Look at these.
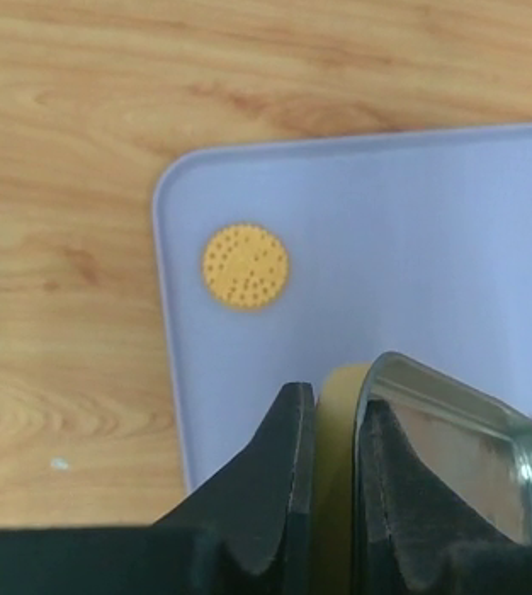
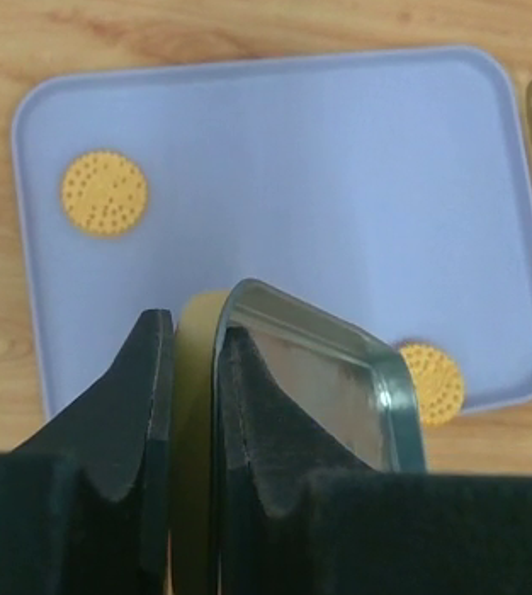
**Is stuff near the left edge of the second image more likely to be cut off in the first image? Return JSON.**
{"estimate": "no"}

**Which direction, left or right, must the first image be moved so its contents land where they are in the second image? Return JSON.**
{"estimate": "left"}

